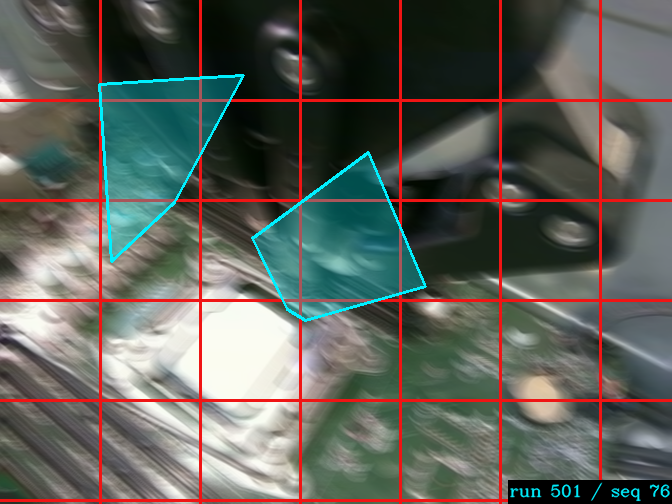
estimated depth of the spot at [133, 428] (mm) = 154
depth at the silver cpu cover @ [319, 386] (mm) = 162
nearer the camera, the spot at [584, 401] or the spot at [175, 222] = spot at [584, 401]
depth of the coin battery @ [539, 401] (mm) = 164
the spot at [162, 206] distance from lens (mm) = 214
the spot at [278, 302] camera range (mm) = 186
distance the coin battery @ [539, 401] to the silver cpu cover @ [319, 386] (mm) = 87
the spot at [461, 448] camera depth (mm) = 158
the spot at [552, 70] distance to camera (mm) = 61
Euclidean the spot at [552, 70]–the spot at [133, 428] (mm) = 169
